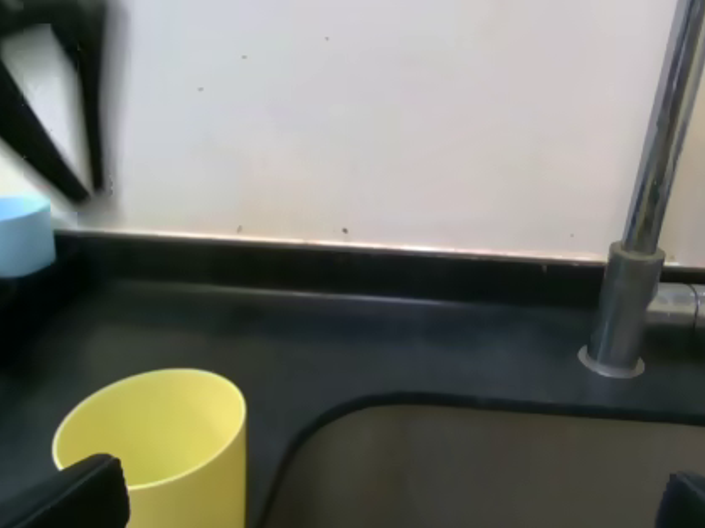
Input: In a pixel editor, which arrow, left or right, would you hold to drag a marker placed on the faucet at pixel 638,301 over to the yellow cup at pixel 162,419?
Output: Left
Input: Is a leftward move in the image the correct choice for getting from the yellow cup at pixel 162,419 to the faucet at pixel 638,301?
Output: No
